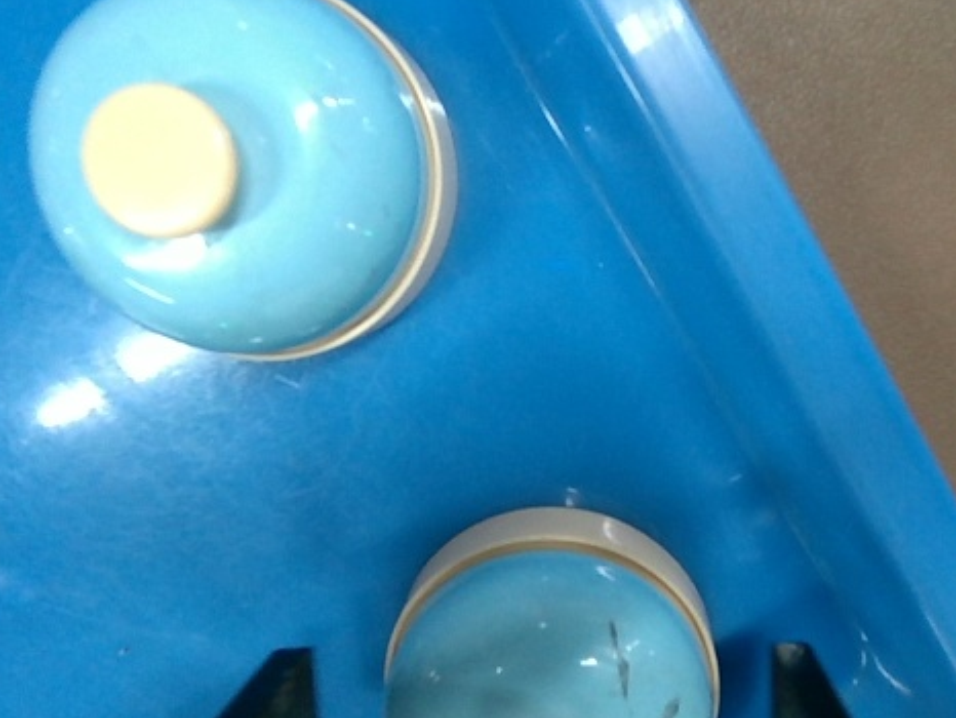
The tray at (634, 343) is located 69 millimetres from the end effector's fingertips.
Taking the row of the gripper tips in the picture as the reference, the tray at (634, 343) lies above it.
